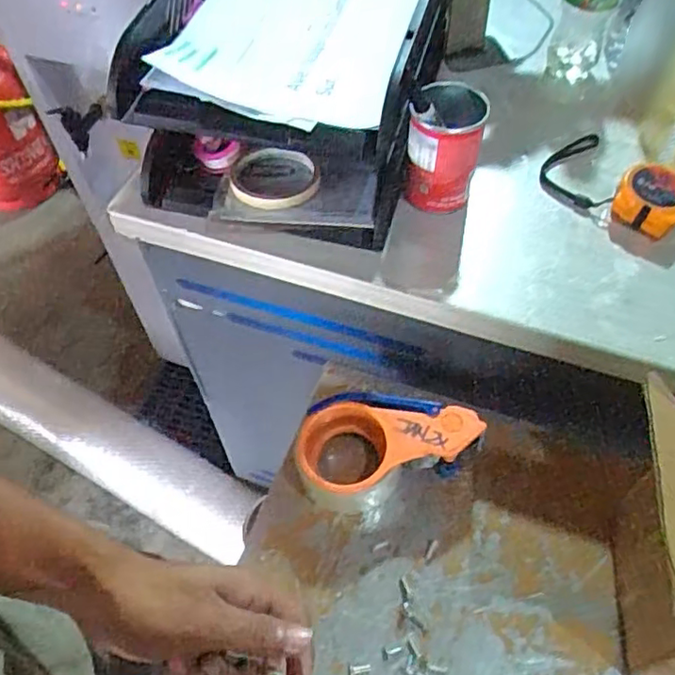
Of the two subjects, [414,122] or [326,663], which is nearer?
[326,663]

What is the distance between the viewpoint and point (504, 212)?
1.990ft

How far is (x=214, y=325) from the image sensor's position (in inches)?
29.85

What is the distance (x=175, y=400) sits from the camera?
1470 mm

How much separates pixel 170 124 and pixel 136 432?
921 millimetres

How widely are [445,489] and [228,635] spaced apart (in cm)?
26.5

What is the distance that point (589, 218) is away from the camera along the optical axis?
603 millimetres

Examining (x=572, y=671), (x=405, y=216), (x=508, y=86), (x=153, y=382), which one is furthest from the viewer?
(x=153, y=382)

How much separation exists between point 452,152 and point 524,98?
22.8 cm

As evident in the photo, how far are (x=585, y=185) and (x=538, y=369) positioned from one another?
0.638 feet

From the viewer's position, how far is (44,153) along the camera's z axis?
1.64 meters

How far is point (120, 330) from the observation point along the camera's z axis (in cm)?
155.2

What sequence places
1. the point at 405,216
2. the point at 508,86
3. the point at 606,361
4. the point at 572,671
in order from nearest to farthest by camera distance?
1. the point at 572,671
2. the point at 606,361
3. the point at 405,216
4. the point at 508,86

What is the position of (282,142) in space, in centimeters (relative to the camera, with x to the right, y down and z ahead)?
(-4.7, -16.5, 53.5)

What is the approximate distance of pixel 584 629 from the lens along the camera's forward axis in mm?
493

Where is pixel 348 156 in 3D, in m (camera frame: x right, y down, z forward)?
(0.009, -0.154, 0.537)

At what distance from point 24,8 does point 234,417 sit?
0.62 m

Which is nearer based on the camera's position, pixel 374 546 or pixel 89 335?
pixel 374 546

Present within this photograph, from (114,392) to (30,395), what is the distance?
19.2 cm

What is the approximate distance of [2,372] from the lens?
140.5 cm

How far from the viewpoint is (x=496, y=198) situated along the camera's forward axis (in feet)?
2.01

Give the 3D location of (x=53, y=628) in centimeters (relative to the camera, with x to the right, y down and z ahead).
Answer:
(-19.1, 19.5, 42.5)

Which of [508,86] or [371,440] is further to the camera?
[508,86]
